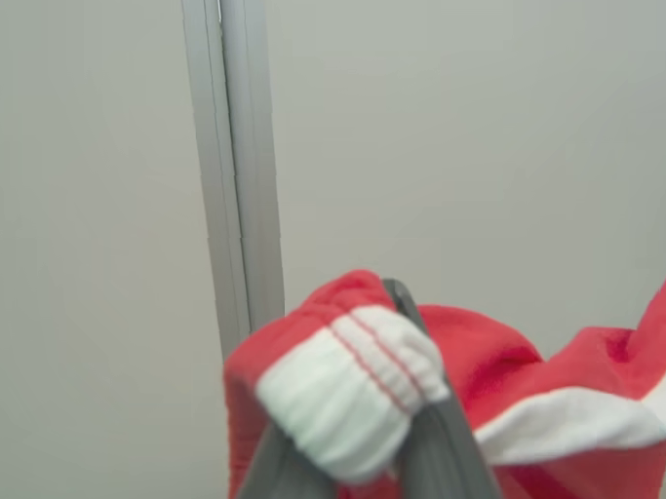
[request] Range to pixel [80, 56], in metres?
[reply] 0.369 metres
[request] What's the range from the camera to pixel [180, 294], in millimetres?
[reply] 429 millimetres
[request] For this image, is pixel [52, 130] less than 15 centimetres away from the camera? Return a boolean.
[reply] false
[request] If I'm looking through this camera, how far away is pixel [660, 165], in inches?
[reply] 28.9 inches
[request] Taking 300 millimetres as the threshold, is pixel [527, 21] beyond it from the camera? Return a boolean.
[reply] true
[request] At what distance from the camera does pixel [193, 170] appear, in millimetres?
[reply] 417 millimetres
